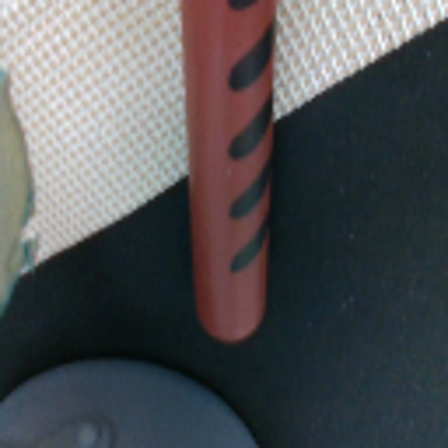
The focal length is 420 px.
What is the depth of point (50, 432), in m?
0.12
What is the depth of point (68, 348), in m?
0.14
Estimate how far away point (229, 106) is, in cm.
8.2
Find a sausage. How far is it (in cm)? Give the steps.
Position in the image: (229, 176)
Opposite edges: (190, 171), (271, 171)
Apparent span = 271 - 190 = 81 px
Actual span ≈ 1.7 cm
Depth = focal length * actual span / apparent span = 420 * 1.7 / 81 = 8.8 cm
